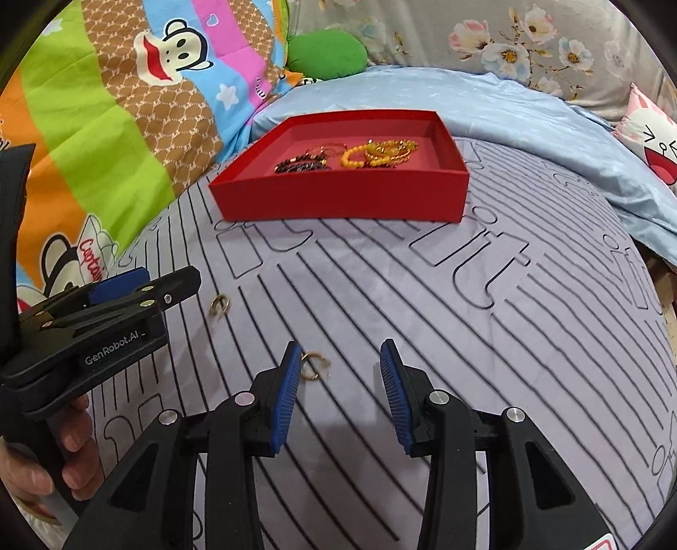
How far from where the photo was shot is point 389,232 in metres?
0.213

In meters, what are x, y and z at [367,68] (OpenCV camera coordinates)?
(0.118, -0.933, 0.844)

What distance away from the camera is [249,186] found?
0.719ft

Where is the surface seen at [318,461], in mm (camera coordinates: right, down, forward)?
(-11, 92, 114)

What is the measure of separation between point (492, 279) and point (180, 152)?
45.9 centimetres

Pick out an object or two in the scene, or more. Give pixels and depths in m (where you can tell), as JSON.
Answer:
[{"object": "green cushion", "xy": [328, 53]}, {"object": "red tray", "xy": [339, 199], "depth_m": 0.215}]

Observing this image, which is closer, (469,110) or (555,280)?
(555,280)

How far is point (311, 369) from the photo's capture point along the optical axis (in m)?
0.150

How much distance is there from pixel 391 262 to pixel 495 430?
0.143 meters

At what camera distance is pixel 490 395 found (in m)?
0.121

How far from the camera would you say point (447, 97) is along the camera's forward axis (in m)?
0.449

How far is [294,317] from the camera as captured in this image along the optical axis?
6.89 inches

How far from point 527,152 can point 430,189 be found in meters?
0.310

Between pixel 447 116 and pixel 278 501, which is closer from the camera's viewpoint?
pixel 278 501

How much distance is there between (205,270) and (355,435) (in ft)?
0.612

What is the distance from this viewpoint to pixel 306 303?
18.0cm

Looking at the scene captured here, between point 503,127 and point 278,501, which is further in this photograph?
point 503,127

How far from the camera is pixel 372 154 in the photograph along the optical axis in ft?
1.014
